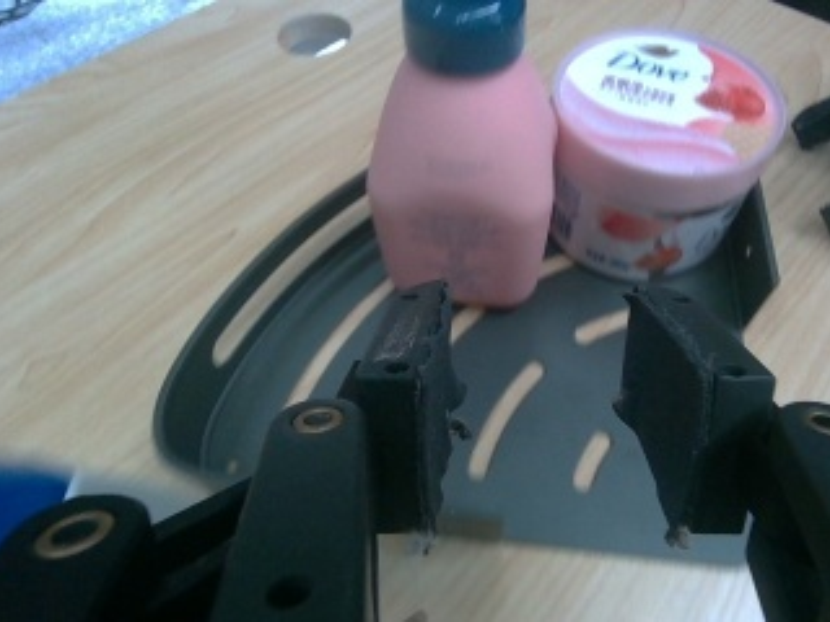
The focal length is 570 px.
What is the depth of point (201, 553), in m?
0.065
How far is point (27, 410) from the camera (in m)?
0.232
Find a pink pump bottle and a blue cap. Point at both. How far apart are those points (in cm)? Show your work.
Pink pump bottle: at (465, 133), depth ≈ 18.2 cm
Blue cap: at (462, 32), depth ≈ 16.3 cm
Gap in the image plane ≈ 2.3 cm
Depth gap = 18.2 − 16.3 = 1.9 cm
Straight-line distance = √(gap in the image plane² + depth gap²) = √(2.3² + 1.9²) = 3.0 cm
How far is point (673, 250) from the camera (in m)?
0.246
